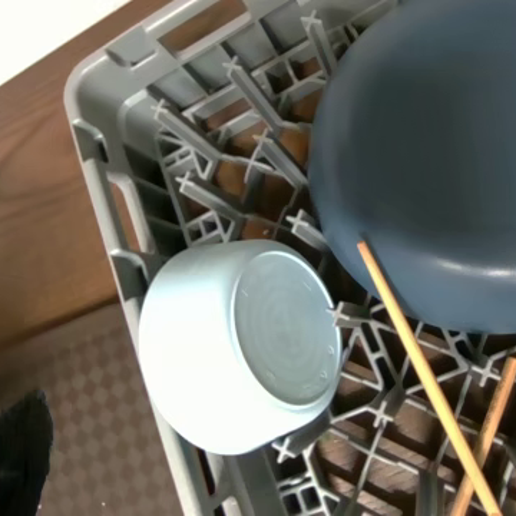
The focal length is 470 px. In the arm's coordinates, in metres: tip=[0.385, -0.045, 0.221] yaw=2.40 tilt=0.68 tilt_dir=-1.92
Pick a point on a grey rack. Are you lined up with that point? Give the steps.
Grey rack: pixel (148, 85)
Where the gripper would land if lowered straight down: (396, 373)
Offset right in the image ≈ -0.165 m
Offset up in the image ≈ 0.200 m
Image right, in the arm's axes = (cos(yaw), sin(yaw)) = (cos(2.40), sin(2.40)) = (-0.737, 0.675)
Image up, in the arm's axes = (-sin(yaw), cos(yaw)) = (-0.675, -0.737)
Move = offset right × image right + offset up × image up = -0.165 × (-0.737, 0.675) + 0.200 × (-0.675, -0.737) = (-0.013, -0.259) m
New position = tip + move = (0.385, -0.045) + (-0.013, -0.259) = (0.372, -0.304) m
Length of the move = √((-0.013)² + (-0.259)²) = 0.259 m
Lined up (within 0.02 m)? 0.259 ≥ 0.02, so no
